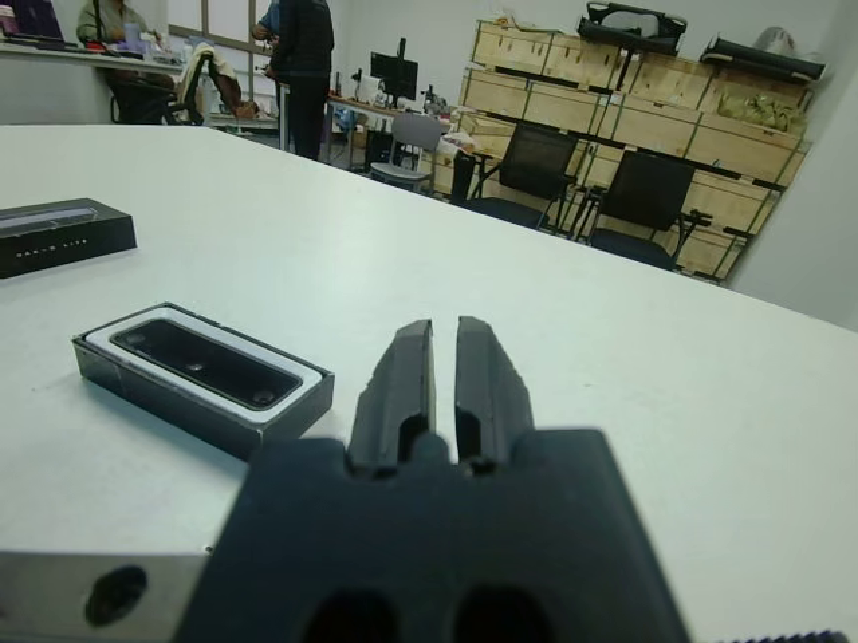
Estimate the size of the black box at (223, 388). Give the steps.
Actual size ≈ 11.0 cm
Opposite edges: (89, 331), (310, 425)
Apparent size = √((310 - 89)² + (425 - 331)²) = 240 px
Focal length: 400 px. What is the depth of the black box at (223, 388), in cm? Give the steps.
Distance = focal length × actual size / apparent size = 400 × 11.0 / 240 = 18.3 cm
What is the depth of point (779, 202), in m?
2.384
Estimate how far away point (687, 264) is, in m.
2.734
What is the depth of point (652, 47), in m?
2.490
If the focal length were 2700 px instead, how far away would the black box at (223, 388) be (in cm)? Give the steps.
Distance = focal length × actual size / apparent size = 2700 × 11.0 / 240 = 123.8 cm
